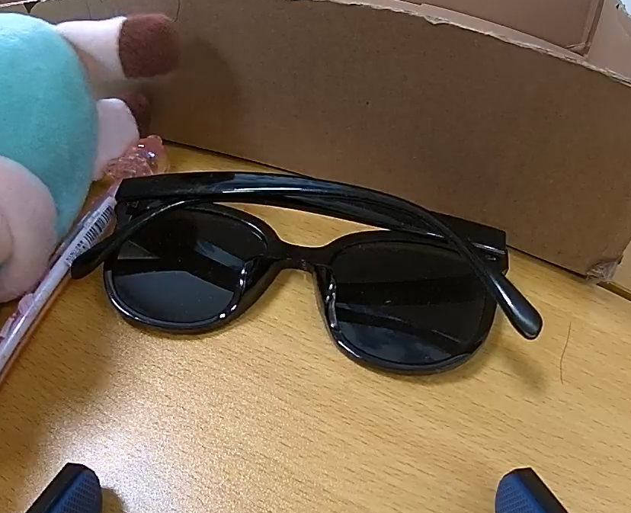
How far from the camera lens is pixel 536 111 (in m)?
0.121

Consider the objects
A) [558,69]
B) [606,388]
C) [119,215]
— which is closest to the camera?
[558,69]

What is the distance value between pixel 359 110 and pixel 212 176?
54 mm

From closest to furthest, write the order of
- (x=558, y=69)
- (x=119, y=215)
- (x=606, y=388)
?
(x=558, y=69)
(x=606, y=388)
(x=119, y=215)

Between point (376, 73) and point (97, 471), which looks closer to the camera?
point (97, 471)

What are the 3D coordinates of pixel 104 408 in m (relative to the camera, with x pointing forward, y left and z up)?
(0.122, 0.062, -0.043)

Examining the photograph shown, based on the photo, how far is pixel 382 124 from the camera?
15.2cm

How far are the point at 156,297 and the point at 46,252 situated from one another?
0.136 ft

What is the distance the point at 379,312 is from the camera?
138mm

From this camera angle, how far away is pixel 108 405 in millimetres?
122

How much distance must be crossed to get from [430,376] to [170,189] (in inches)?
4.11

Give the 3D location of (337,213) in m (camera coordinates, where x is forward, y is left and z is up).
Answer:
(0.149, -0.007, 0.014)

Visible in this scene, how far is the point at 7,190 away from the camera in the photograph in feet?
0.370

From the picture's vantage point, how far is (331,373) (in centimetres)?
13.3

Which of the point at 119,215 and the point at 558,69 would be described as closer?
the point at 558,69

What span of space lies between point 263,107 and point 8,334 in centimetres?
11.9

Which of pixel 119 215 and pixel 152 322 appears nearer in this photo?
pixel 152 322

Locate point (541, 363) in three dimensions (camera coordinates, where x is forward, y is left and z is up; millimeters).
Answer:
(138, -74, -32)

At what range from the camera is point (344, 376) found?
0.435 feet

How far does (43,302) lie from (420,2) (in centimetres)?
41.3

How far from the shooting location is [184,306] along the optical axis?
14.2 centimetres

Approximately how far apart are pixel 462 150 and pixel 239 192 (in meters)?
0.073

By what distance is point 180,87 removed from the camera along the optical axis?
0.176 m
